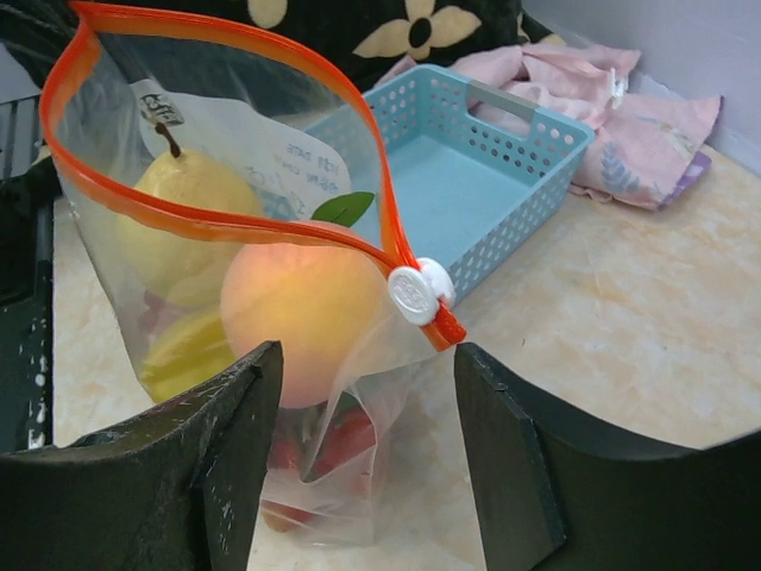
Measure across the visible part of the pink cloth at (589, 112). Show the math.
Physical size ≈ 26.1 cm
Edge pixels: (480, 52), (688, 167)
Apparent size = √((688 − 480)² + (167 − 52)²) = 238 px
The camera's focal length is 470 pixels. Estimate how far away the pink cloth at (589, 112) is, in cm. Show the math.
Distance from the camera = focal length × physical size / apparent size = 470 × 26.1 / 238 = 51.5 cm
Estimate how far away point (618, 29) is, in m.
0.630
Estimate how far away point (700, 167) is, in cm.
47.0
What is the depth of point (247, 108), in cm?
22.0
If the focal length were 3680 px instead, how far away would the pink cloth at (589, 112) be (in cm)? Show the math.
Distance from the camera = focal length × physical size / apparent size = 3680 × 26.1 / 238 = 403.6 cm
